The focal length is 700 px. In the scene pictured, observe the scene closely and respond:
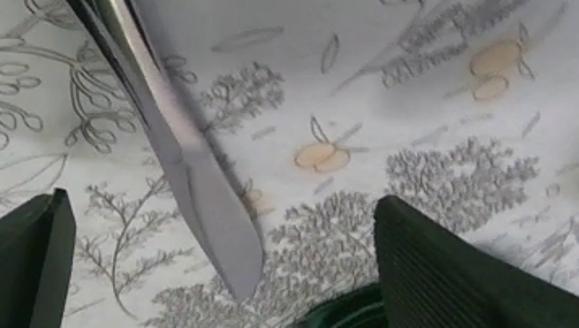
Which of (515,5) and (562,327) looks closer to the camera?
(562,327)

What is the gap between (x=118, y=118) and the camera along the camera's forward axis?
149 millimetres

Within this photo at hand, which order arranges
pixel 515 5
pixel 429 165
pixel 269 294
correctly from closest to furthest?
1. pixel 515 5
2. pixel 429 165
3. pixel 269 294

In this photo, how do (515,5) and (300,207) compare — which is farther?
(300,207)

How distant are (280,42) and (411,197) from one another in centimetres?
8.2

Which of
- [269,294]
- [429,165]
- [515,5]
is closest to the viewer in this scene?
[515,5]

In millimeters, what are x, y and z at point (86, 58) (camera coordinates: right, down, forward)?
(-40, -20, 131)

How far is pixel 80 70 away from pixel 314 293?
14.1 centimetres

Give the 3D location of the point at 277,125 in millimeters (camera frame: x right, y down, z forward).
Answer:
(-3, -9, 161)

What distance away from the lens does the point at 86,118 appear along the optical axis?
146 millimetres

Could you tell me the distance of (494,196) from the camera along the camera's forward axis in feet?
0.693

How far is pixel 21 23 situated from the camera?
120 mm

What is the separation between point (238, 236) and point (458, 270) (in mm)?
106

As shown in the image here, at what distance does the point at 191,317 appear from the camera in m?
0.249

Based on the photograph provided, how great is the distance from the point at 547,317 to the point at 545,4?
0.082 metres

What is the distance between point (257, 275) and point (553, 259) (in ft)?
0.368

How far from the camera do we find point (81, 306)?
22.4 centimetres

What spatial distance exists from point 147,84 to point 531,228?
5.88 inches

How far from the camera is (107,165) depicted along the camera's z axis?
16.2cm

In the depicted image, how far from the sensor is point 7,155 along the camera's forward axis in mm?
152

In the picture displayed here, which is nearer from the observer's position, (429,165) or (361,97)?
(361,97)

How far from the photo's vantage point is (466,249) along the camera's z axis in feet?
0.355

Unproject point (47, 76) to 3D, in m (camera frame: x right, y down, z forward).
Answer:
(-0.048, -0.017, 0.133)
